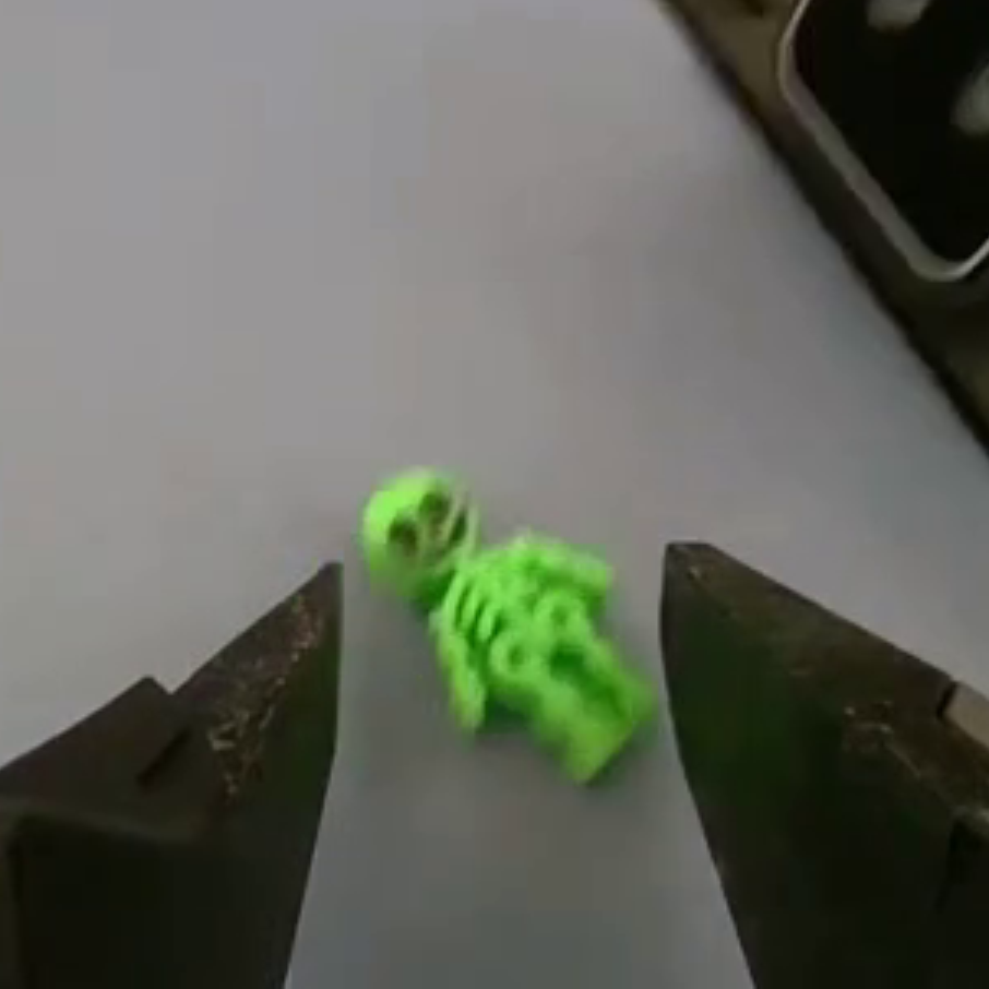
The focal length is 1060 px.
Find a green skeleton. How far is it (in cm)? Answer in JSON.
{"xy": [512, 597], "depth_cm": 10.4}
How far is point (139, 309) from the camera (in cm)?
13.7
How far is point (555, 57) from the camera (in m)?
0.16
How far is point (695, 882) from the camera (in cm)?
10.2
